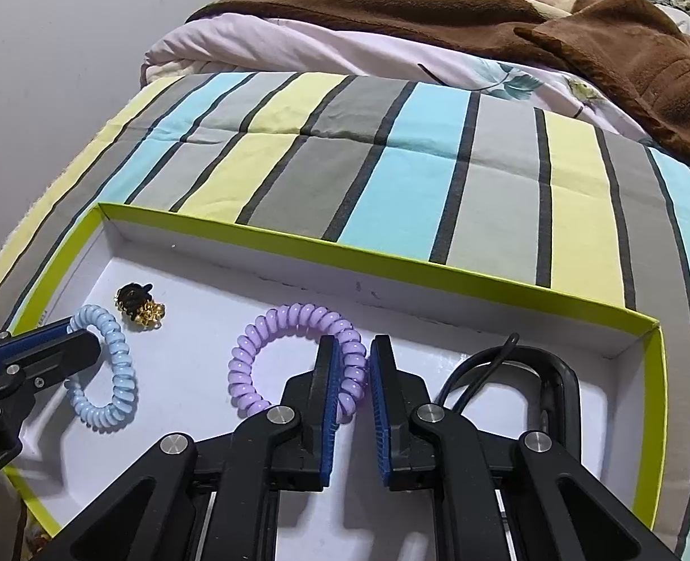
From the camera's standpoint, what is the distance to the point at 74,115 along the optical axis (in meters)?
0.825

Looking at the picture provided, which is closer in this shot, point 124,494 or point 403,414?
point 124,494

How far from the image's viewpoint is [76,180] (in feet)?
0.782

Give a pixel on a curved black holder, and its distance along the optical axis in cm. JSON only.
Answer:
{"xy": [552, 378], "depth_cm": 10.3}

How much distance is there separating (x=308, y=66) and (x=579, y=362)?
0.457 metres

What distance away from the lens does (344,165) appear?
19.3 cm

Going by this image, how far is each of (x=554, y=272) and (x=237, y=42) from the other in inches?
21.15

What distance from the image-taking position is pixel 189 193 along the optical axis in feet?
0.657

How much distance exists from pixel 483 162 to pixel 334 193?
0.090 metres

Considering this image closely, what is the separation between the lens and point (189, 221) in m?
0.142

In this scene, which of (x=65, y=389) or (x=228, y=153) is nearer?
(x=65, y=389)

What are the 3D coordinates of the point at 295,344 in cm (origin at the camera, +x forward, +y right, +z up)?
(13.7, -2.0, -2.6)

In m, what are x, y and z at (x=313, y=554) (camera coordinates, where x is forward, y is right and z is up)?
(0.094, -0.012, -0.097)

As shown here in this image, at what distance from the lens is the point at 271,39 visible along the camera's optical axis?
412 mm

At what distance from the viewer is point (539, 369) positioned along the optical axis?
10.8 cm

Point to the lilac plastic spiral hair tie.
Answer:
[247,358]

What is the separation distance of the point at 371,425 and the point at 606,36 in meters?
0.603

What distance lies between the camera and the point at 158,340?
0.144 m

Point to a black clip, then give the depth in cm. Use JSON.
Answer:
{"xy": [138, 305], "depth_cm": 14.3}

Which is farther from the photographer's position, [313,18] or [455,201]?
[313,18]
